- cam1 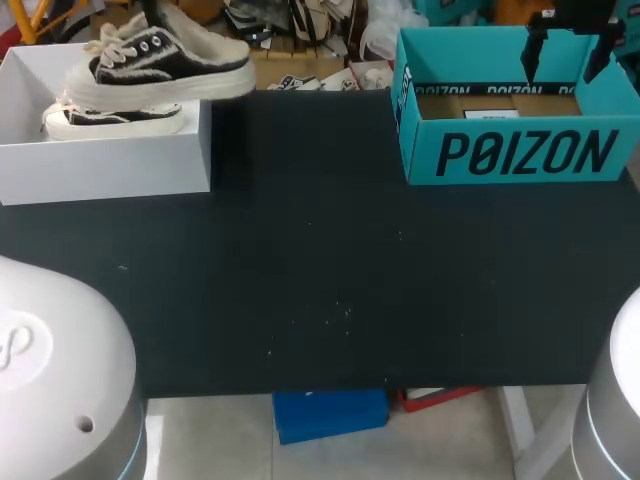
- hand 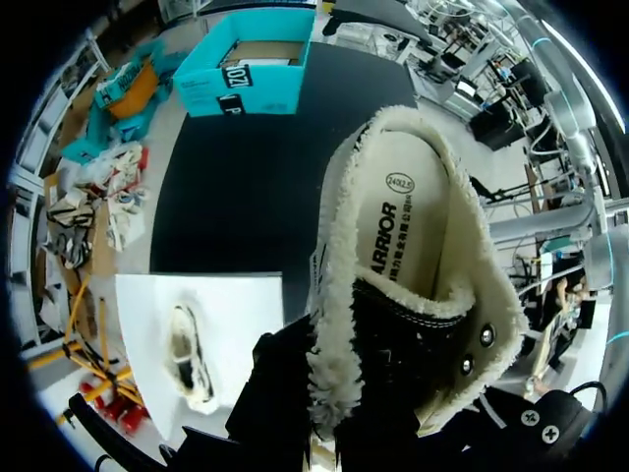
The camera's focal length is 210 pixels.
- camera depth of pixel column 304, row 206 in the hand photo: 429mm
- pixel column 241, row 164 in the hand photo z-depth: 408mm
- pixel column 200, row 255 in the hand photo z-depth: 374mm
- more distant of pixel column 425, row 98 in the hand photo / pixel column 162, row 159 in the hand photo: pixel column 425, row 98 in the hand photo
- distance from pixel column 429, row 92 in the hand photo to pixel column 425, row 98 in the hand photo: 125mm
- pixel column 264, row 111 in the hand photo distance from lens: 418mm
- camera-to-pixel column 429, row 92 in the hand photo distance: 1453mm
